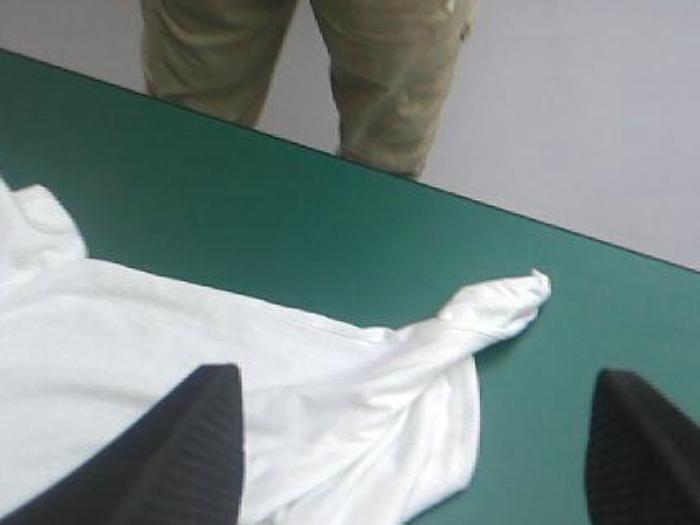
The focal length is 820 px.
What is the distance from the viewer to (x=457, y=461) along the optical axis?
504 mm

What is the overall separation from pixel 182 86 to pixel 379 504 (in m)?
0.66

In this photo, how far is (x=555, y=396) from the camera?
1.737ft

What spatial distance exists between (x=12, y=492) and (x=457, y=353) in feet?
0.90

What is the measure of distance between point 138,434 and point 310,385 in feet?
1.42

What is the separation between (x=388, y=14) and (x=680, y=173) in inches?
35.75

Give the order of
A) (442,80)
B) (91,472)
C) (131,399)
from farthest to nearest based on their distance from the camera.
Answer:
1. (442,80)
2. (131,399)
3. (91,472)

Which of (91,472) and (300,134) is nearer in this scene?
(91,472)

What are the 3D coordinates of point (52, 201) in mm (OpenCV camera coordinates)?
(-209, -44, 593)

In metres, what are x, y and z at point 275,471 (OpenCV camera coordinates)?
(-0.044, 0.125, 0.506)

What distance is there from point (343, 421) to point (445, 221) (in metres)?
0.17

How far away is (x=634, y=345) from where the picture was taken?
548mm

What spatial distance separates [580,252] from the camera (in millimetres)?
584

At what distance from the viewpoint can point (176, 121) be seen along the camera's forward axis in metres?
0.65

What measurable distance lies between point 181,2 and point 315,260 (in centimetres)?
43.4

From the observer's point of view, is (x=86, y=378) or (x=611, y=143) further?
(x=611, y=143)

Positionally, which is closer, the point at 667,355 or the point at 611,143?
the point at 667,355

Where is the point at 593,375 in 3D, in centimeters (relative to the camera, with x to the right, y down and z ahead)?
(16.1, 7.4, 53.7)

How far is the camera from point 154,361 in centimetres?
54.2

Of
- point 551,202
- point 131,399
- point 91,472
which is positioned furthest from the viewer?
point 551,202

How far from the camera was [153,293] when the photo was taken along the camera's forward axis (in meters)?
0.57

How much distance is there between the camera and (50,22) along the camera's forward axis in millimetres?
1650

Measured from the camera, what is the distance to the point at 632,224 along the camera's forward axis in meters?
1.41
